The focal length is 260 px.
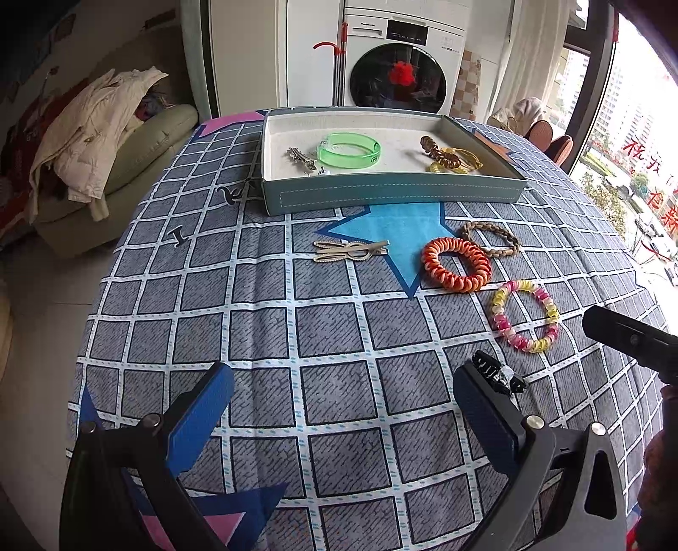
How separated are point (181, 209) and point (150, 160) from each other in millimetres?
713

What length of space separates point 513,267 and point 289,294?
0.189m

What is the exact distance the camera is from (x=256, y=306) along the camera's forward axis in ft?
0.531

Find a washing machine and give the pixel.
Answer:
[398, 64]

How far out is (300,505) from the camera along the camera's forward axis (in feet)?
0.315

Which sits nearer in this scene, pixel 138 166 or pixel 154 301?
pixel 154 301

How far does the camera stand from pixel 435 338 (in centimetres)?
15.4

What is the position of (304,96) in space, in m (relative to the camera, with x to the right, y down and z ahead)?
(-0.188, -0.985, 1.053)

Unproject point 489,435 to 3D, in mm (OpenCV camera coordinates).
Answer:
(50, 49, 68)

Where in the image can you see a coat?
(98, 140)

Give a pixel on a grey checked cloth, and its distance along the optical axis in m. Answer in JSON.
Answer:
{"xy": [331, 339], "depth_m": 0.151}

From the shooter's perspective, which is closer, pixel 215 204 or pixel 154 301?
pixel 154 301

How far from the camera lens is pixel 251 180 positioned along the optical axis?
24.4 centimetres

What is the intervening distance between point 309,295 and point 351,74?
1.280 metres

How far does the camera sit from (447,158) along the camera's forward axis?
0.270 m

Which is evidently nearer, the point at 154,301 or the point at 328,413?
the point at 328,413

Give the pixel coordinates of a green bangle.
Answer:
[349, 149]

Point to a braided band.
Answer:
(492, 238)

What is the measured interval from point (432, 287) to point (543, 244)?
16.6cm

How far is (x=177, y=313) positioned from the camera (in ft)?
0.517

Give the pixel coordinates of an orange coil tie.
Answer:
(456, 264)

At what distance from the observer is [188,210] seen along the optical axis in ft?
0.738

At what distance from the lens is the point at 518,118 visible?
750mm
